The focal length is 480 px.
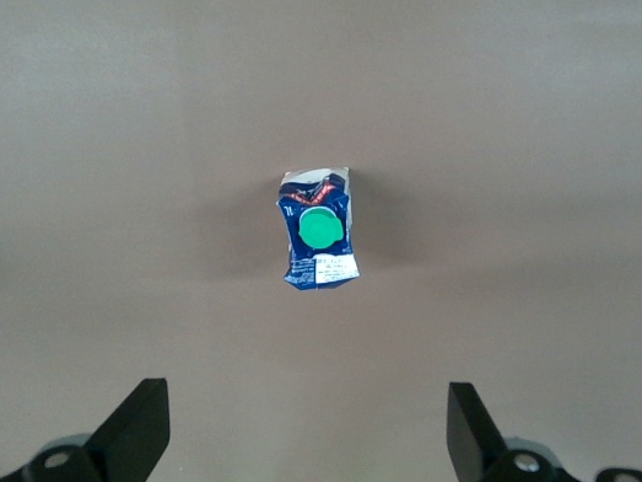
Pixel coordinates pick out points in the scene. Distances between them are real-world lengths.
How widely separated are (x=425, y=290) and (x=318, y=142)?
0.227m

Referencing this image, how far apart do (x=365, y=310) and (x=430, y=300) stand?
0.083 m

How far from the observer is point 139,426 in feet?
0.437

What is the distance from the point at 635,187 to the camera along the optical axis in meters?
0.552

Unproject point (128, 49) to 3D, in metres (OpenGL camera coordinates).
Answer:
(-0.214, 0.212, -0.526)

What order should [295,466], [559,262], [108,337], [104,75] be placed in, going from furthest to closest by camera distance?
[295,466], [108,337], [559,262], [104,75]

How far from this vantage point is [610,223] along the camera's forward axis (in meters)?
0.565

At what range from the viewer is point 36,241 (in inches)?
23.26

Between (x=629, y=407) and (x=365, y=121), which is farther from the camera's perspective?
(x=629, y=407)

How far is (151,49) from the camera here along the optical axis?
1.724ft

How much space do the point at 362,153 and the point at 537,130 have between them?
8.10 inches

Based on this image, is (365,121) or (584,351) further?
(584,351)

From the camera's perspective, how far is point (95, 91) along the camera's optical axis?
540mm

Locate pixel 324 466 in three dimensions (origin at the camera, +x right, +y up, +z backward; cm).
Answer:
(0.6, -31.2, -67.1)

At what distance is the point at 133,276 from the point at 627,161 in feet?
2.025

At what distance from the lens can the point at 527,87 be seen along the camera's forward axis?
0.525 metres

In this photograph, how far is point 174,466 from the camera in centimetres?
67.6

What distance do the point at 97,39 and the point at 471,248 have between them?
494mm

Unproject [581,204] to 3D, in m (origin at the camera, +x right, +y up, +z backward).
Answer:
(0.317, 0.044, -0.560)

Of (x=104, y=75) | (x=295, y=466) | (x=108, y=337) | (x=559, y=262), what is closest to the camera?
(x=104, y=75)

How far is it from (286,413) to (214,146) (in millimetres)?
362

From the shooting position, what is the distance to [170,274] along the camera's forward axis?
59.8 centimetres

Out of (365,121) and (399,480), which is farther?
(399,480)
